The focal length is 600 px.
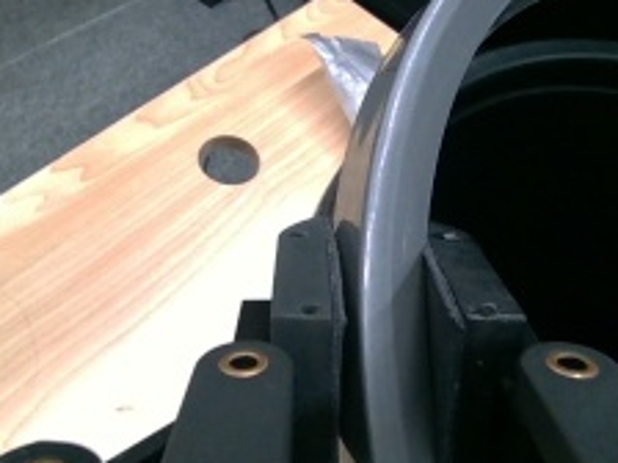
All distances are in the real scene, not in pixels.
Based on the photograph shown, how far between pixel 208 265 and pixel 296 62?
233 mm

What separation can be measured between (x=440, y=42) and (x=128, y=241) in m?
0.36

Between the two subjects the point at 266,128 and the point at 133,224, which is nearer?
the point at 133,224

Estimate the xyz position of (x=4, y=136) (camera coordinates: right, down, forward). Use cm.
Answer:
(-61.9, -19.3, 121.9)

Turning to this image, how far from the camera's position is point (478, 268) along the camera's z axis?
3.30 inches

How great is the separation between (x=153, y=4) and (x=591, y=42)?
151.6 centimetres

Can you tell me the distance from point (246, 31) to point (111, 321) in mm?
1271

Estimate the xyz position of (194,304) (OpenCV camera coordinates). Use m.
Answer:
(-0.078, 0.050, 0.411)

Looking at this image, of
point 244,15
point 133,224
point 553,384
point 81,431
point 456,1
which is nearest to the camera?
point 553,384

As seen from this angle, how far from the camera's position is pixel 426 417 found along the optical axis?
0.261 ft

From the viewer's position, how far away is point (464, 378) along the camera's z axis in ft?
0.24

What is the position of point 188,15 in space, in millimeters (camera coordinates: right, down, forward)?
(-303, -547, 1516)

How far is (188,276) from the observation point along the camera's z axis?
42.1cm

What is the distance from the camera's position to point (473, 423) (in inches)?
2.95

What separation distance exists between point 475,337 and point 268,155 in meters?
0.43

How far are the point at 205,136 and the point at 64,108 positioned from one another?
0.93 meters

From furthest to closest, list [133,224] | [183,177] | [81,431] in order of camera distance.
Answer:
[183,177], [133,224], [81,431]

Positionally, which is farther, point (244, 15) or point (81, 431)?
point (244, 15)

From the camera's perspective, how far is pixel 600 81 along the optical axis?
0.18 metres

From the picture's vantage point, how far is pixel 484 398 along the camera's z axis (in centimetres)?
7.4

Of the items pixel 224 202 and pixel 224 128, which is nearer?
pixel 224 202

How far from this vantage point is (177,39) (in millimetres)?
1461

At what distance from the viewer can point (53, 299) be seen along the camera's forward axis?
1.287 feet
